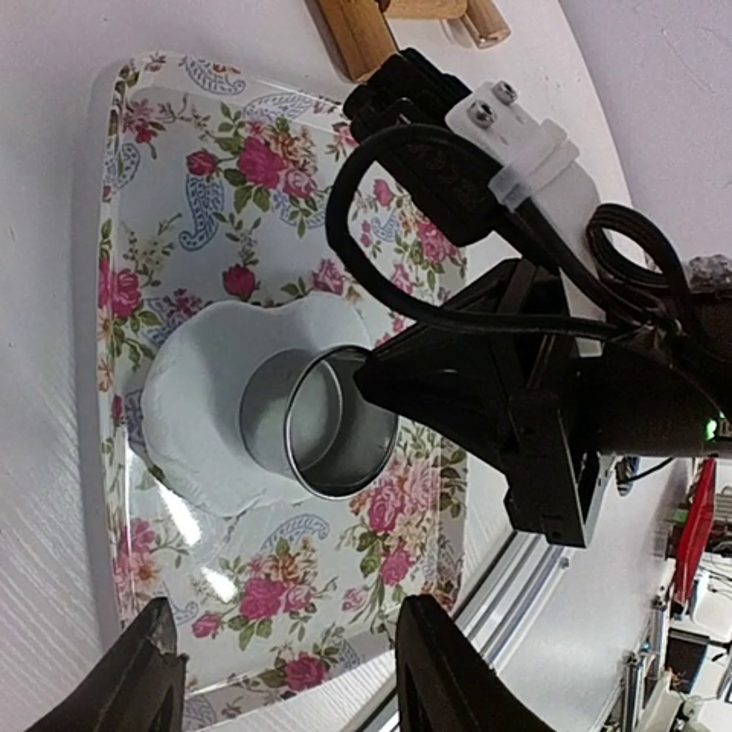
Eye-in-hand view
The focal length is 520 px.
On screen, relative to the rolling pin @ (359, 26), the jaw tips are lower.
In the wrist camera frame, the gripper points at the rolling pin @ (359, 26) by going up.
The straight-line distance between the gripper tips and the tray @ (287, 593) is 157 mm.
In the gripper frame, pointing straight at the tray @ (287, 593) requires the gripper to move down.
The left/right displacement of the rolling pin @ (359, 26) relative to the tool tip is 33 mm right.
